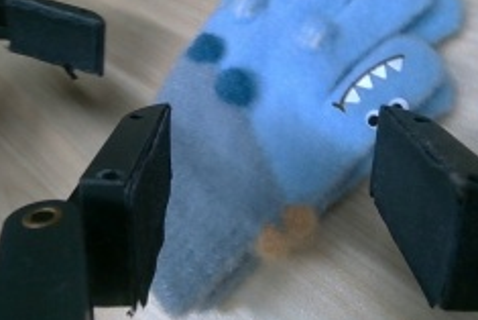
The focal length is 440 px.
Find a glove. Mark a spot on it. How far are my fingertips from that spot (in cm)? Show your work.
Where the fingertips would meet: pixel (264, 129), depth ~ 11.2 cm
Glove: pixel (308, 104), depth ~ 13.3 cm
Forward = object depth - fingertip depth = 13.3 - 11.2 = 2.1 cm
Right of the fingertips ~ 1.5 cm
Down from the fingertips ~ -0.6 cm
Straight-line distance = sqrt(forward**2 + right**2 + down**2) = sqrt(2.1**2 + 1.5**2 + (-0.6)**2) = 2.6 cm
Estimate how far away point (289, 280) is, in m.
0.134
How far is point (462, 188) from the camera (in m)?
0.061
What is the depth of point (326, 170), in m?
0.127
